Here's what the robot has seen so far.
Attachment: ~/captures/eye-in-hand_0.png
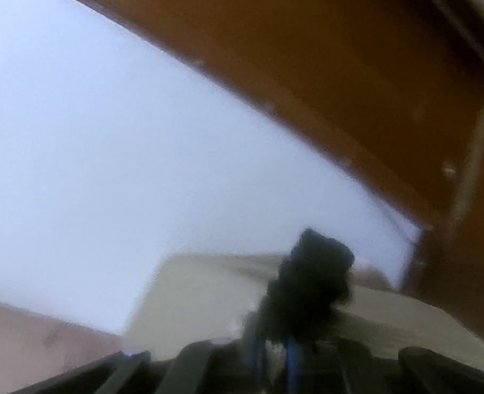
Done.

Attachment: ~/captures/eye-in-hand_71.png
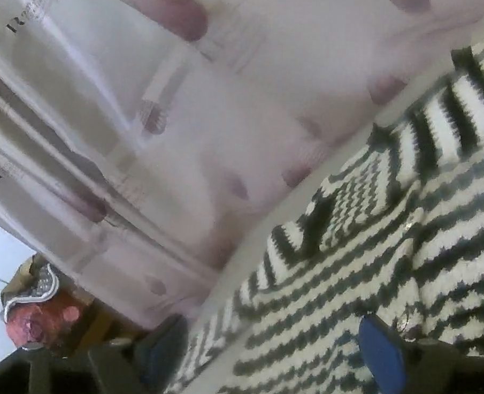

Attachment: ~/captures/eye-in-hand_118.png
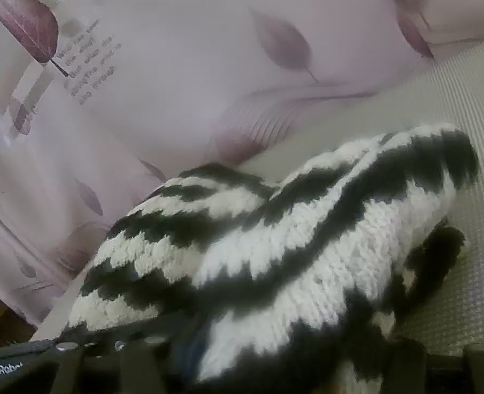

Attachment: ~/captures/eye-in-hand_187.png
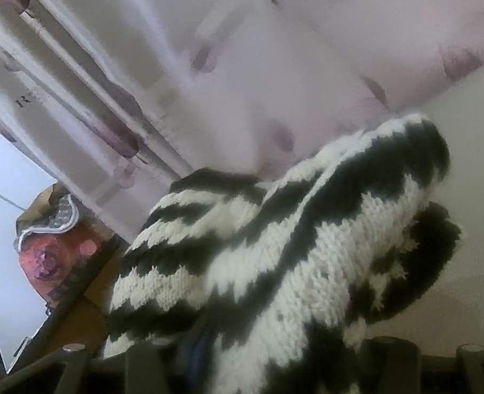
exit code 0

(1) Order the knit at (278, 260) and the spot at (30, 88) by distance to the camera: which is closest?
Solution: Should be the knit at (278, 260).
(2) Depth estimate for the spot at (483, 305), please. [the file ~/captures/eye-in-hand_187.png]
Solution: Its depth is about 8.0 inches.
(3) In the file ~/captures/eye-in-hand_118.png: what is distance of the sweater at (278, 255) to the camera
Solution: The sweater at (278, 255) sits about 3.6 inches away.
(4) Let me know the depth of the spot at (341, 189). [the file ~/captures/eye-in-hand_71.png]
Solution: Looks like 18.2 inches.
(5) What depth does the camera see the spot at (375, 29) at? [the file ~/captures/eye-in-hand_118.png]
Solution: 14.5 inches, roughly.
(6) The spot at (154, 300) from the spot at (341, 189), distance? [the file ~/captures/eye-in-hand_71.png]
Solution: ~34.7 inches
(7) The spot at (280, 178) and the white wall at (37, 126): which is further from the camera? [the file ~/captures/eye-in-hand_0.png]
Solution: The spot at (280, 178) is the farther one.
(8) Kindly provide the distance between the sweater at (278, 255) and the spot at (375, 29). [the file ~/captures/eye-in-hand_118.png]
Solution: Around 14.1 inches.
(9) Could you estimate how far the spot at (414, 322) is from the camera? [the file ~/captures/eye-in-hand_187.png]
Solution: Roughly 9.6 inches from the viewpoint.
